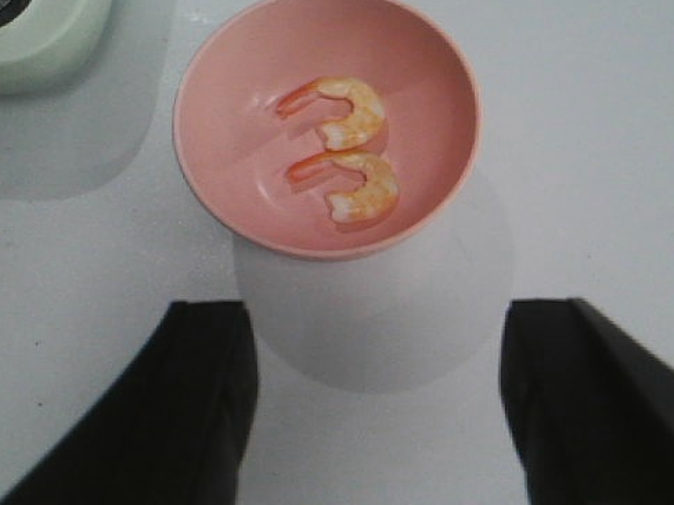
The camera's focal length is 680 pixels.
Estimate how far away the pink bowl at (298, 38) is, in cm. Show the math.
Physical size ≈ 13.3 cm
Edges: (196, 56), (458, 188)
Size in the image = √((458 - 196)² + (188 - 56)²) = 293 px
Depth = focal length × physical size / size in the image = 680 × 13.3 / 293 = 30.9 cm
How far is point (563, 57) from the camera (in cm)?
38.2
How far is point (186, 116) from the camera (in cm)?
30.1
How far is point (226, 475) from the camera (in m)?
0.093
